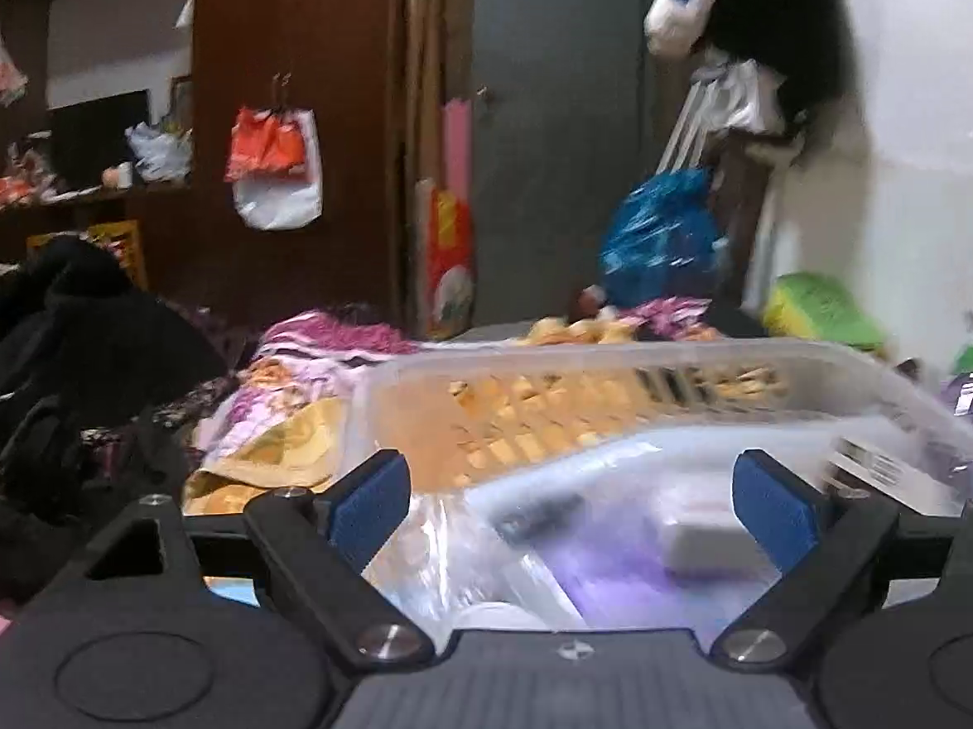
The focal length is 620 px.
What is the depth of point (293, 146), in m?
1.929
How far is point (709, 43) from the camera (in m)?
1.110
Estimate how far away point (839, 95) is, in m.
1.196
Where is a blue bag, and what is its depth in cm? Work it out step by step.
Pixel: (663, 242)
Opposite edges: (604, 245), (718, 230)
Span in the image = √((718 - 604)² + (245 - 230)²) = 115 px
Physical span ≈ 30.4 cm
Depth = focal length × physical span / span in the image = 620 × 30.4 / 115 = 163.9 cm
